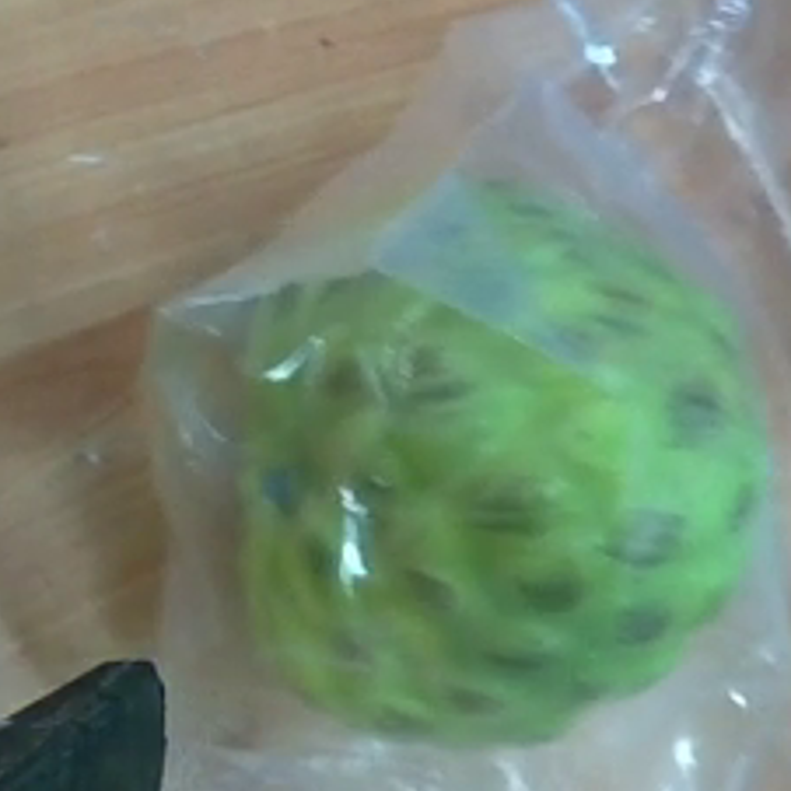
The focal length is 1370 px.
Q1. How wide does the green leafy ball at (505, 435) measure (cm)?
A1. 7

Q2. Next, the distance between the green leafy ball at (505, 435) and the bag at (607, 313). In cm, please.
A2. 2

